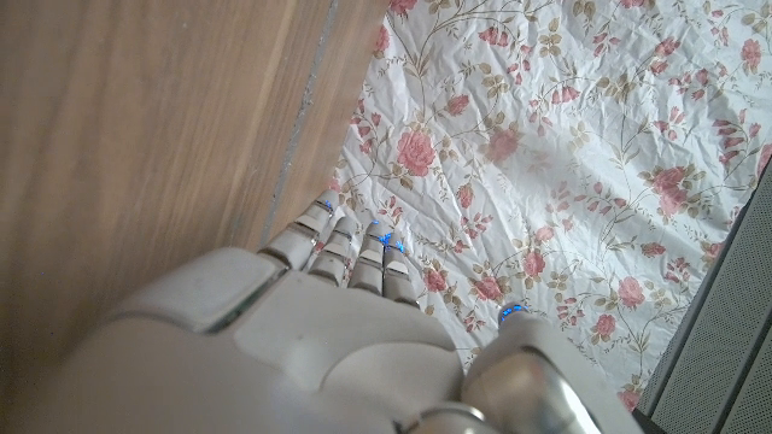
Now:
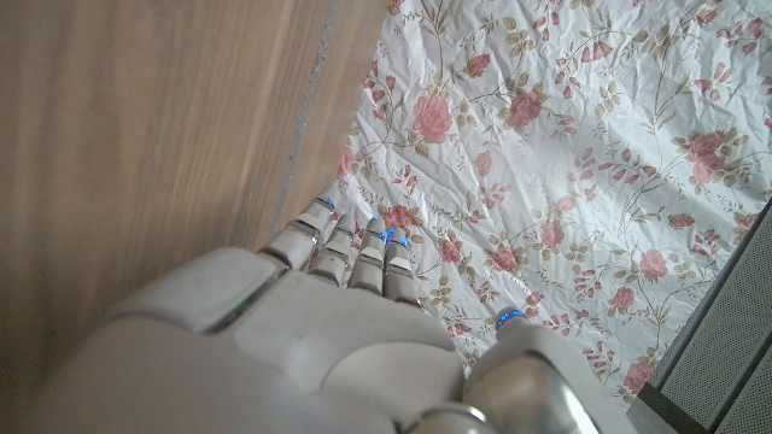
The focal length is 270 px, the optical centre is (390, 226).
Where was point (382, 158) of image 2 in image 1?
[368, 190]
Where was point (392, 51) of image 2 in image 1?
[377, 91]
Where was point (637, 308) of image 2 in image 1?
[619, 335]
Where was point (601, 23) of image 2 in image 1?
[567, 70]
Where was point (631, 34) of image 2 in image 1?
[594, 80]
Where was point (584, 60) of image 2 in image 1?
[554, 102]
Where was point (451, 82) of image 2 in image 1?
[433, 120]
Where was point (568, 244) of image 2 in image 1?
[549, 272]
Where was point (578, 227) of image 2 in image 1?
[558, 256]
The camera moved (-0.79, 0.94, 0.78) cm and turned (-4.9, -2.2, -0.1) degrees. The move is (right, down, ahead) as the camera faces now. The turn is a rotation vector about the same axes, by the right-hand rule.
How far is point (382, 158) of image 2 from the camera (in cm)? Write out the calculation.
Same point in image 1: (368, 190)
Lens distortion: small
Without the rotation = (368, 190) rotated by (4.9, 2.2, 0.1) degrees = (378, 166)
Parallax in y = 166 - 158 = 8 px, too small to triangulate
Depth ≈ 53.1 cm
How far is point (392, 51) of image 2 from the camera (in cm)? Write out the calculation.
Same point in image 1: (377, 91)
Lens distortion: small, but non-square pixels can throw off triangulation
Depth ≈ 49.2 cm
